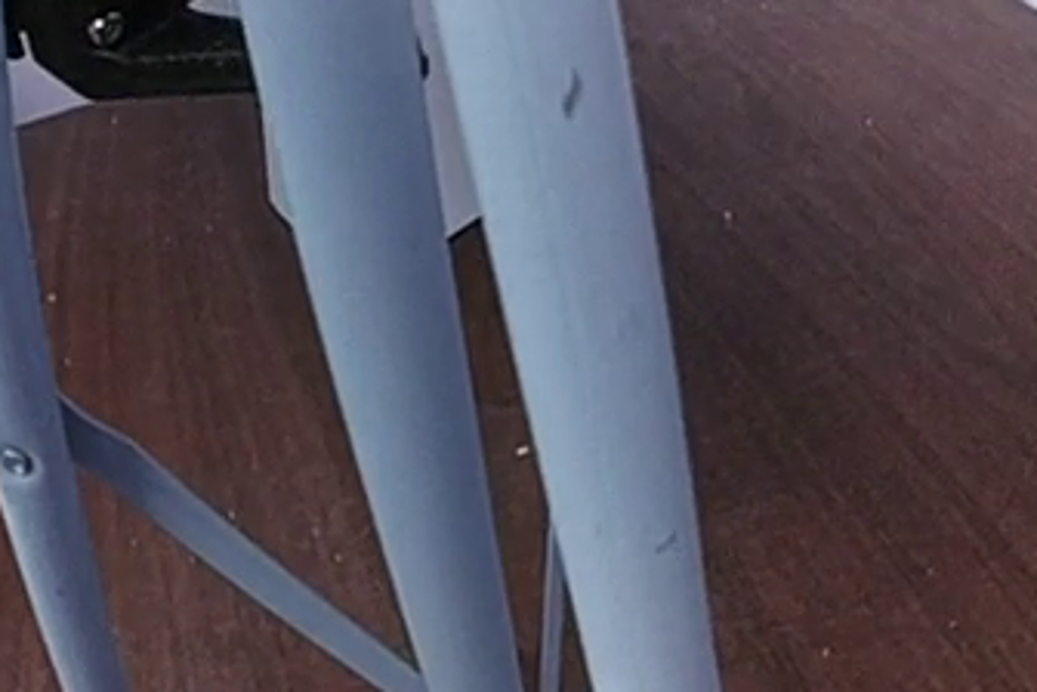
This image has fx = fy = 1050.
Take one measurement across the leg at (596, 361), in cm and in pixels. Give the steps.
Physical span ≈ 1.4 cm
Opposite edges: (518, 378), (675, 345)
Span in the image = √((675 - 518)² + (378 - 345)²) = 160 px
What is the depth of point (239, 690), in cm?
28.4
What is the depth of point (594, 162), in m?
0.078
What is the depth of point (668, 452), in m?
0.091
